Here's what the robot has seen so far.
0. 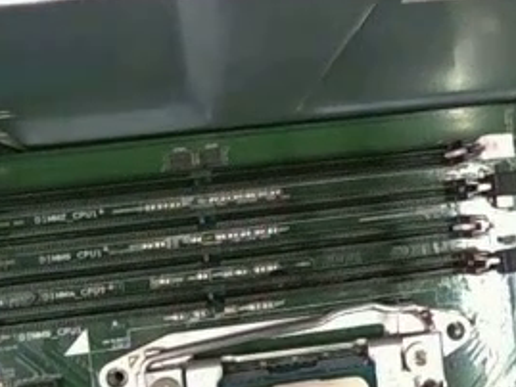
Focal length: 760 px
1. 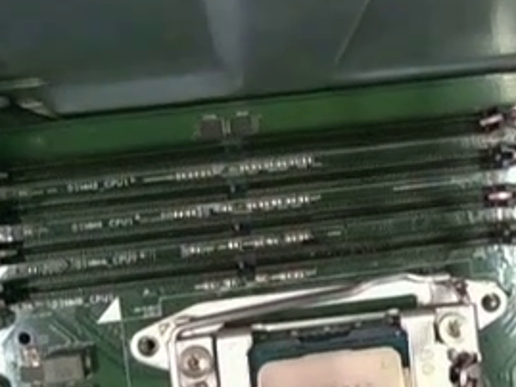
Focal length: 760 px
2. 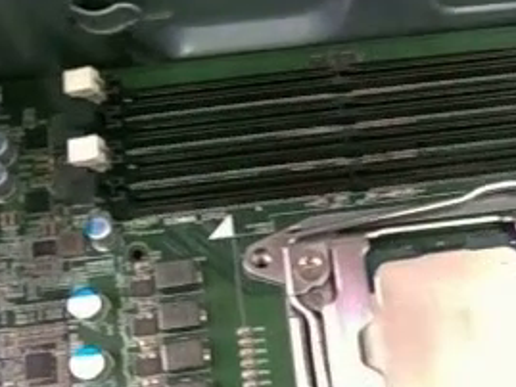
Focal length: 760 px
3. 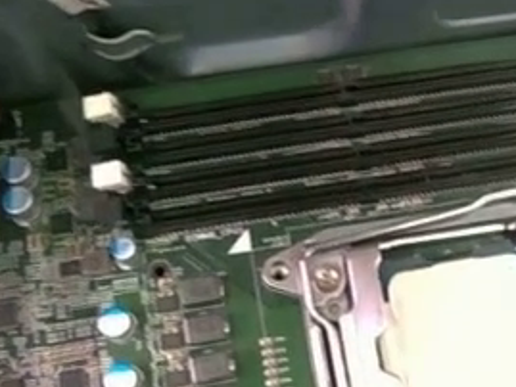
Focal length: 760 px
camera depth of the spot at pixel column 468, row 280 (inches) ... 7.8
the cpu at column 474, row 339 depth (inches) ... 7.7
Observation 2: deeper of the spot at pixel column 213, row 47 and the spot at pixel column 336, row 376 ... spot at pixel column 213, row 47
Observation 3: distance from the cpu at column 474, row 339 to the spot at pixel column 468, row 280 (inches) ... 0.6
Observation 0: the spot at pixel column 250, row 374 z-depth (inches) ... 8.0
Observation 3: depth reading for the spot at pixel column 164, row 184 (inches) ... 8.5
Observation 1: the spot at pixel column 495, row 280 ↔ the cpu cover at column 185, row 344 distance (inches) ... 3.4
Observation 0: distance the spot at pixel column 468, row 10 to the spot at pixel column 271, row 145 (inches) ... 3.8
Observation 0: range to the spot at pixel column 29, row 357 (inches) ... 8.0
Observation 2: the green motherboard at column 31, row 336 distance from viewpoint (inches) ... 7.7
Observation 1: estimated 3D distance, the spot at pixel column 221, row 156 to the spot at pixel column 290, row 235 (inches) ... 1.1
